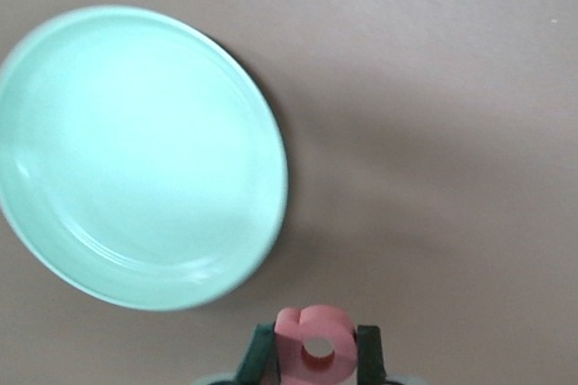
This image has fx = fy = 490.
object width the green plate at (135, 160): 20.0 centimetres
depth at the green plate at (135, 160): 33.2 centimetres
